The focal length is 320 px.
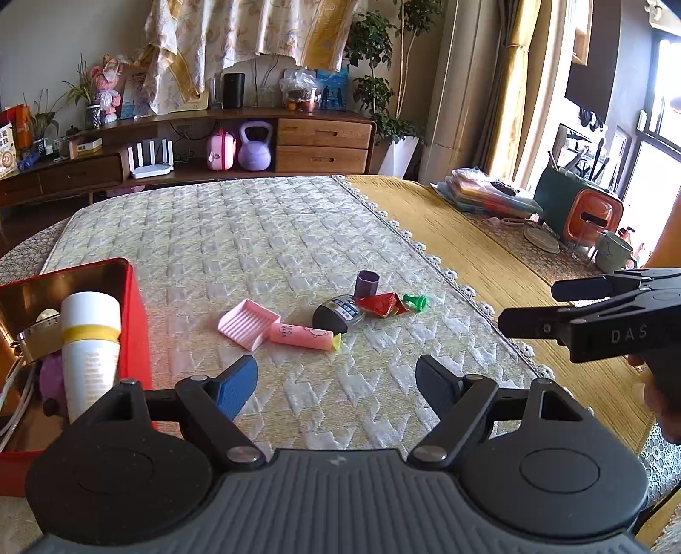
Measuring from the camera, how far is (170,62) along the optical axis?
1206mm

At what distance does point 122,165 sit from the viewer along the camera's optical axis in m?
1.310

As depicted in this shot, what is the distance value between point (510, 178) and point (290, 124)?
1.262m

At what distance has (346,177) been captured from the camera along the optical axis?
644 mm

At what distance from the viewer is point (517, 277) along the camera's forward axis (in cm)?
41.5

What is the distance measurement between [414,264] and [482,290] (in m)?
0.095

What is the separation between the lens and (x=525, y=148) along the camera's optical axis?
1.468 m

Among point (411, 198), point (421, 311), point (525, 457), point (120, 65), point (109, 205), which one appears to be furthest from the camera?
point (120, 65)

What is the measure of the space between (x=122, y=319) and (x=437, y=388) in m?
0.197

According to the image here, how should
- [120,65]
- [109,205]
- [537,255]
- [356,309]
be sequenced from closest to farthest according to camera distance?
[356,309] < [109,205] < [537,255] < [120,65]

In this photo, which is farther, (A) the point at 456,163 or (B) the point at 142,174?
(A) the point at 456,163

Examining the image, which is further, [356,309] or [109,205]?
[109,205]

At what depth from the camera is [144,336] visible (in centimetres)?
23.5

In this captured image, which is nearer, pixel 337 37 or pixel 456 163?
pixel 337 37

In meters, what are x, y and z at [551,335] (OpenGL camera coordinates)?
(0.116, -0.028, -0.143)

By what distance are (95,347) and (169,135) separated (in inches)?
72.25

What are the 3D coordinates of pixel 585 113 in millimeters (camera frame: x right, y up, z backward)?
(1633, 1123, -1383)

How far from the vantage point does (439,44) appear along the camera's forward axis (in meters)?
1.445

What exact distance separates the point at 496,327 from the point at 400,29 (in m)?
1.785

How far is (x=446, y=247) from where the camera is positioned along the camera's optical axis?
17.76 inches

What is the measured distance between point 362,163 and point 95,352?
1.710 m

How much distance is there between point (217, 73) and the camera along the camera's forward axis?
138.3cm

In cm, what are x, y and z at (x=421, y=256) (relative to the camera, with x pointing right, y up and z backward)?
(11.4, 3.7, -41.9)
